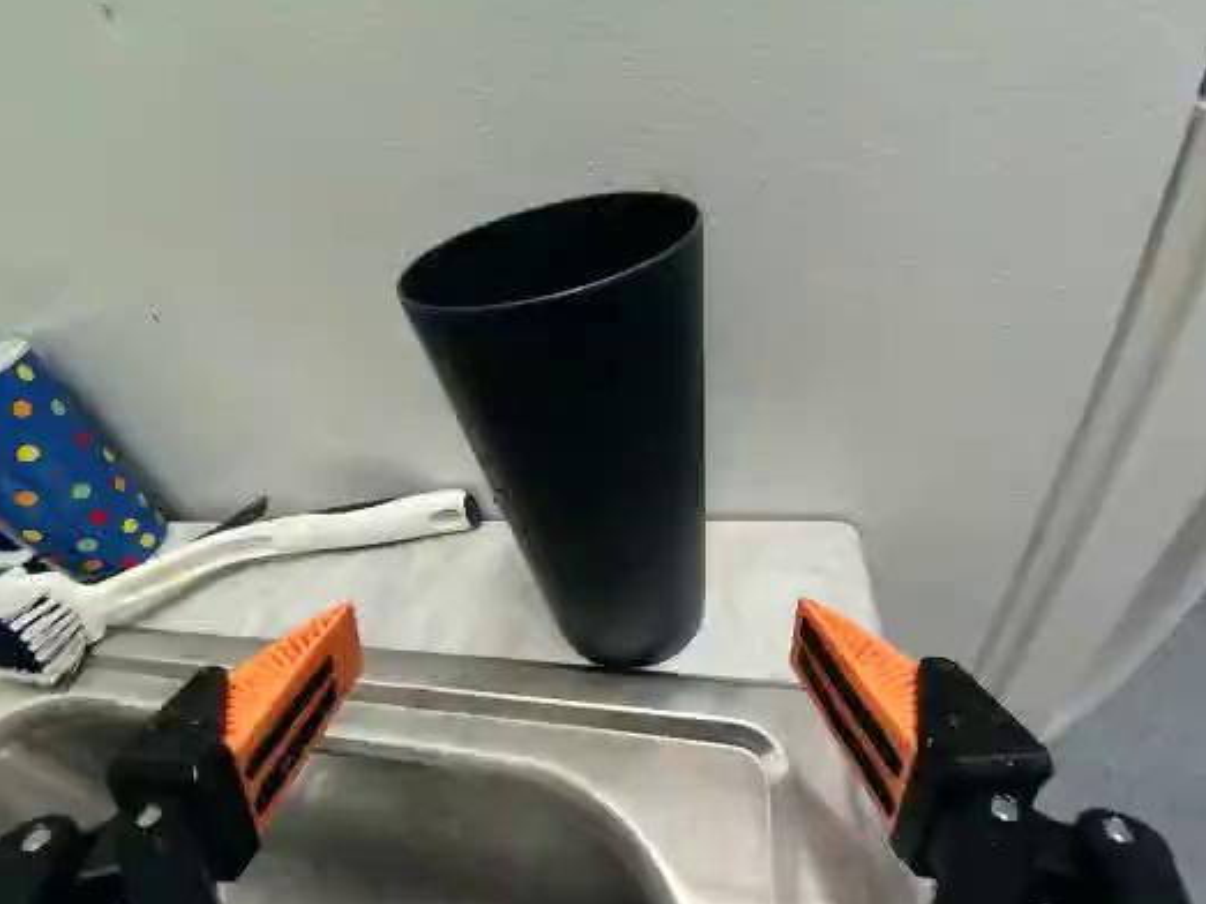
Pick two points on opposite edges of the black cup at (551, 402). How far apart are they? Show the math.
Actual span ≈ 14.6 cm
Edge pixels: (551, 206), (551, 605)
Apparent span = 605 − 206 = 399 px
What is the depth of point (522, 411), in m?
0.149
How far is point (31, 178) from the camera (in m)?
0.254
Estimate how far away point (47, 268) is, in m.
0.288
